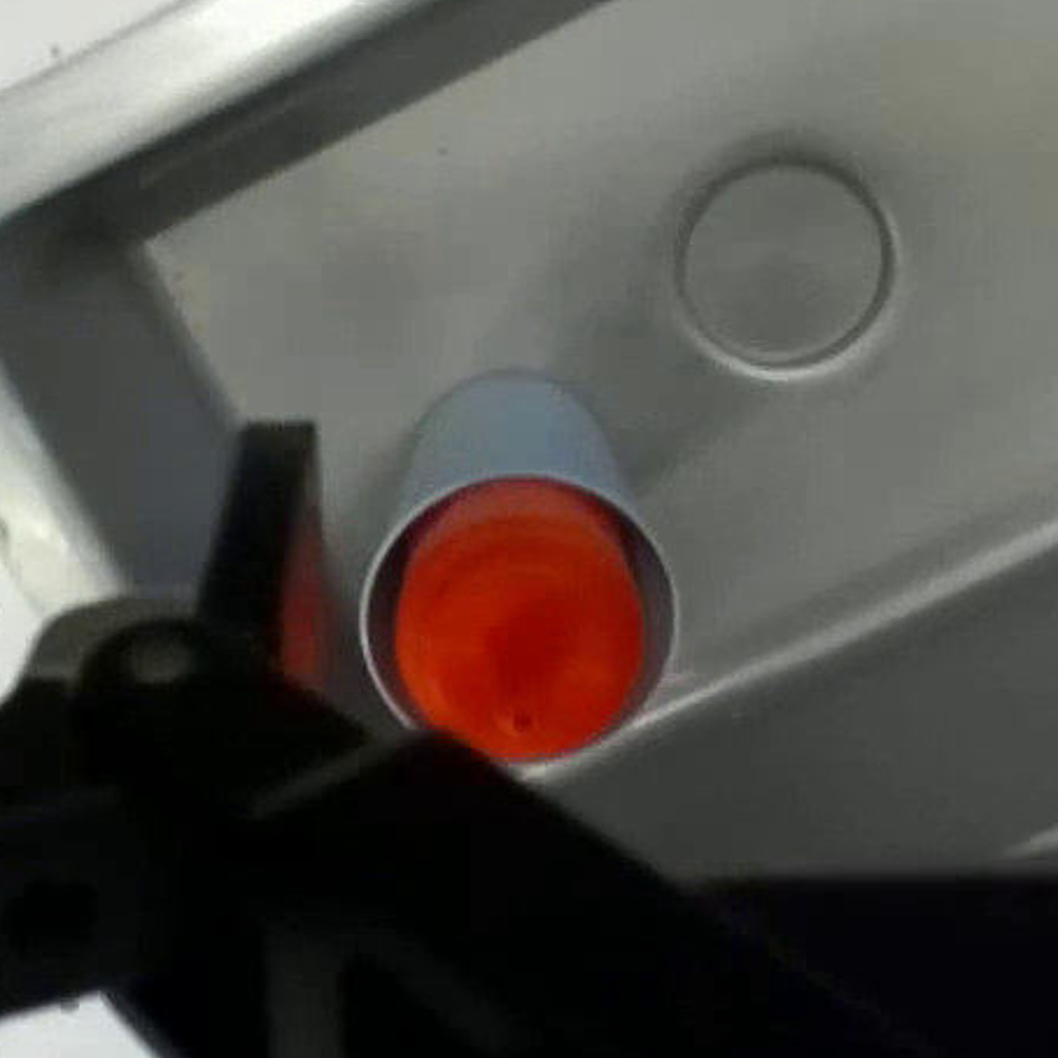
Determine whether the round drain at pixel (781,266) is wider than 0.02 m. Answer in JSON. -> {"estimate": true}
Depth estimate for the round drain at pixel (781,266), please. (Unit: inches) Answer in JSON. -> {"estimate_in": 12.4}
